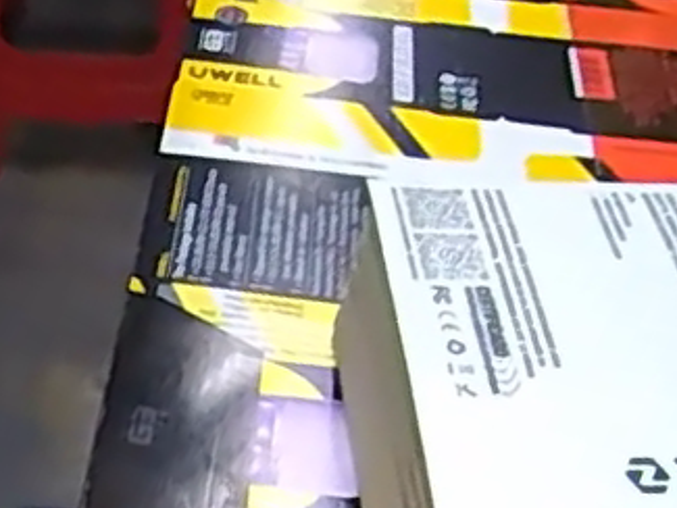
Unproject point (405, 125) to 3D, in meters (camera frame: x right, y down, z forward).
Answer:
(0.023, -0.045, 0.429)

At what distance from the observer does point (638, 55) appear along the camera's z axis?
473 millimetres

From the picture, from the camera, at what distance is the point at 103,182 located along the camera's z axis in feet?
4.644

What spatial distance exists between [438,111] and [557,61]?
0.201 ft

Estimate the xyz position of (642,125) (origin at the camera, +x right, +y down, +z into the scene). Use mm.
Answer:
(109, -46, 442)

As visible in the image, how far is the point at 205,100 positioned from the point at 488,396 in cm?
19.0

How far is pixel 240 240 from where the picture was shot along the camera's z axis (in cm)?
37.7

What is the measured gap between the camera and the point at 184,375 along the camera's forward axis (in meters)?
0.333

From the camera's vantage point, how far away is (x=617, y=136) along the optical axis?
0.441 m

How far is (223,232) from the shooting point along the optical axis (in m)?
0.378

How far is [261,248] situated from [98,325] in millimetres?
1043

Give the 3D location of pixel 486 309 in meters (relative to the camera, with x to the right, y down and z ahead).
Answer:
(0.035, 0.013, 0.292)

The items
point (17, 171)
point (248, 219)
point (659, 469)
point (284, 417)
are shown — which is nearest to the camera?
point (659, 469)

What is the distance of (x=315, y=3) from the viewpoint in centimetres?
47.6

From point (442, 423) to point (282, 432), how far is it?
70 mm

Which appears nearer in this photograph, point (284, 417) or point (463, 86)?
point (284, 417)

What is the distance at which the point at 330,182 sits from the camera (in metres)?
0.397

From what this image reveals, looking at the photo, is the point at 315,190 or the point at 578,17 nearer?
the point at 315,190

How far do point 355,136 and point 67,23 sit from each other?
1.465m

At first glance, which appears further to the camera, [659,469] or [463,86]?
[463,86]

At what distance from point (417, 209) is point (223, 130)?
118 millimetres

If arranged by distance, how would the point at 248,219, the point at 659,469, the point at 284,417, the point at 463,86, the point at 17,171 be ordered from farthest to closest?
the point at 17,171
the point at 463,86
the point at 248,219
the point at 284,417
the point at 659,469

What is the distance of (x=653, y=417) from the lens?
27.5 centimetres
